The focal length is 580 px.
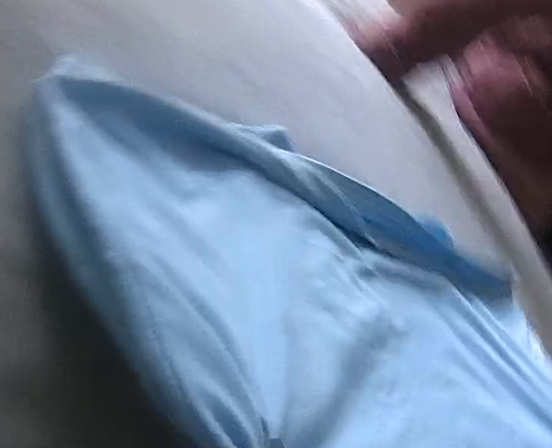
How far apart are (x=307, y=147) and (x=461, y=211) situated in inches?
11.37

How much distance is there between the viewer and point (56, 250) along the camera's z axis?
219 mm

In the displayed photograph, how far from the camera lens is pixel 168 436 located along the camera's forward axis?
0.21m

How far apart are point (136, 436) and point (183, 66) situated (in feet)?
0.83

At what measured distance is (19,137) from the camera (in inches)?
9.39

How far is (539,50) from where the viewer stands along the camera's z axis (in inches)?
35.77

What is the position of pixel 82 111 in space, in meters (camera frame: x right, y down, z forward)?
(-0.076, -0.047, 0.219)

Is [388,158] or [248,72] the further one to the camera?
[388,158]

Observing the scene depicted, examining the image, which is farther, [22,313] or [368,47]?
[368,47]

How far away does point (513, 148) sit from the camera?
979 millimetres

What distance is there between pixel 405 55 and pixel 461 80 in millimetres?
374

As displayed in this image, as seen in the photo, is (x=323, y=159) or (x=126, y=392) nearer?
(x=126, y=392)

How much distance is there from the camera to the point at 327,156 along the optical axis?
44.0cm

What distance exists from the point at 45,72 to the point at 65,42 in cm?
3.5

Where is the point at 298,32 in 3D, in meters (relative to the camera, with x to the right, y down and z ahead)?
(0.025, -0.202, 0.577)

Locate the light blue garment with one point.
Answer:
[278, 285]

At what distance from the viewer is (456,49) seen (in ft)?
2.49

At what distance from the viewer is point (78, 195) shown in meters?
0.18
